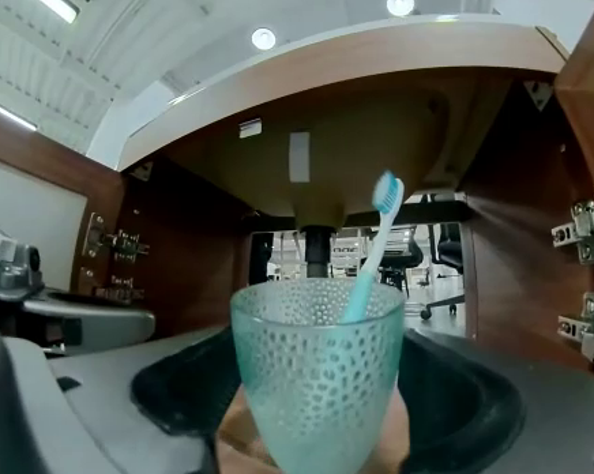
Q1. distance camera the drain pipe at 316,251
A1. Approximately 0.295 metres

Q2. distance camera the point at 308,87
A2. Approximately 0.126 metres

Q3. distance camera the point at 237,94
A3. Approximately 0.161 metres

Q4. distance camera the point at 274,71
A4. Approximately 0.147 metres

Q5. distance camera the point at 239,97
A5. Approximately 0.158 metres

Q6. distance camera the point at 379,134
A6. Approximately 0.194 metres

